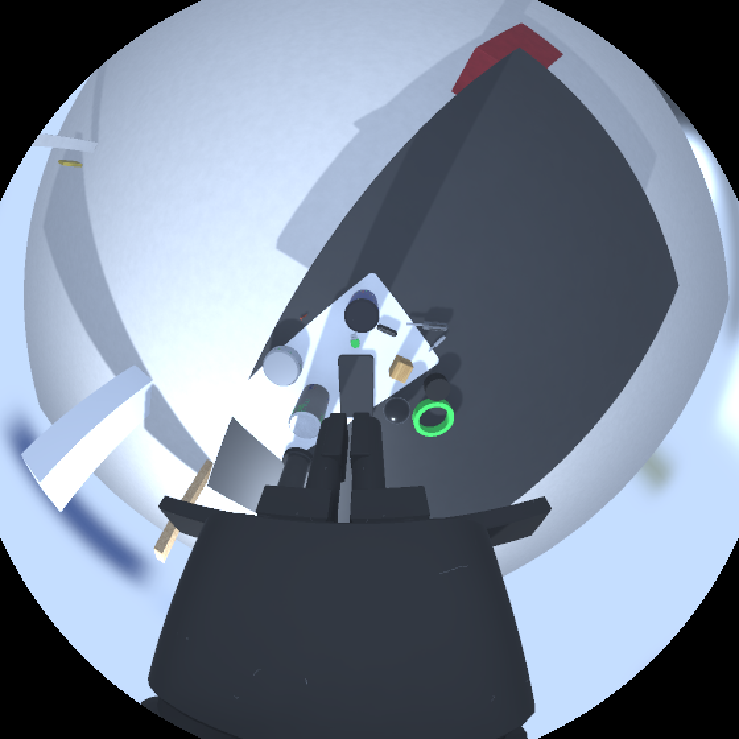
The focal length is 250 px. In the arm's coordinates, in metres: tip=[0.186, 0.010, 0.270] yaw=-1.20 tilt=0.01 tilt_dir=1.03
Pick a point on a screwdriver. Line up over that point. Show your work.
Screwdriver: at (387, 330)
Going straight down, the gripper lands at: (364, 309)
Gap right in the image ≈ 0.040 m
Gap up in the image ≈ -0.067 m
Image right, in the arm's axes = (cos(yaw), sin(yaw)) = (cos(-1.20), sin(-1.20)) = (0.362, -0.932)
Image up, in the arm's axes = (-sin(yaw), cos(yaw)) = (0.932, 0.362)
Move = gap right × image right + gap up × image up = 0.040 × (0.362, -0.932) + (-0.067) × (0.932, 0.362) = (-0.048, -0.062) m
Goal = tip + move = (0.186, 0.010) + (-0.048, -0.062) = (0.138, -0.052) m
Distance to move = √((-0.048)² + (-0.062)²) = 0.078 m
Lined up before moving (within 0.02 m)? 0.078 ≥ 0.02, so no
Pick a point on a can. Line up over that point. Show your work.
Can: at (362, 312)
Going straight down, the gripper lands at: (364, 309)
Gap right in the image ≈ -0.003 m
Gap up in the image ≈ -0.004 m
Image right, in the arm's axes = (cos(yaw), sin(yaw)) = (cos(-1.20), sin(-1.20)) = (0.362, -0.932)
Image up, in the arm's axes = (-sin(yaw), cos(yaw)) = (0.932, 0.362)
Move = gap right × image right + gap up × image up = -0.003 × (0.362, -0.932) + (-0.004) × (0.932, 0.362) = (-0.005, 0.001) m
Goal = tip + move = (0.186, 0.010) + (-0.005, 0.001) = (0.181, 0.011) m
Distance to move = √((-0.005)² + 0.001²) = 0.005 m
Lined up before moving (within 0.02 m)? 0.005 < 0.02, so yes
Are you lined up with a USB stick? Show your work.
USB stick: at (354, 341)
Going straight down, the gripper lands at: (364, 309)
Gap right in the image ≈ -0.027 m
Gap up in the image ≈ -0.088 m
Image right, in the arm's axes = (cos(yaw), sin(yaw)) = (cos(-1.20), sin(-1.20)) = (0.362, -0.932)
Image up, in the arm's axes = (-sin(yaw), cos(yaw)) = (0.932, 0.362)
Move = gap right × image right + gap up × image up = -0.027 × (0.362, -0.932) + (-0.088) × (0.932, 0.362) = (-0.092, -0.007) m
Goal = tip + move = (0.186, 0.010) + (-0.092, -0.007) = (0.094, 0.003) m
Distance to move = √((-0.092)² + (-0.007)²) = 0.092 m
Lined up (within 0.02 m)? 0.092 ≥ 0.02, so no
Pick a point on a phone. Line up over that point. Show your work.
Phone: at (355, 383)
Going straight down, the gripper lands at: (364, 309)
Gap right in the image ≈ -0.030 m
Gap up in the image ≈ -0.186 m
Image right, in the arm's axes = (cos(yaw), sin(yaw)) = (cos(-1.20), sin(-1.20)) = (0.362, -0.932)
Image up, in the arm's axes = (-sin(yaw), cos(yaw)) = (0.932, 0.362)
Move = gap right × image right + gap up × image up = -0.030 × (0.362, -0.932) + (-0.186) × (0.932, 0.362) = (-0.184, -0.039) m
Goal = tip + move = (0.186, 0.010) + (-0.184, -0.039) = (0.002, -0.029) m
Distance to move = √((-0.184)² + (-0.039)²) = 0.188 m
Lined up before moving (within 0.02 m)? 0.188 ≥ 0.02, so no
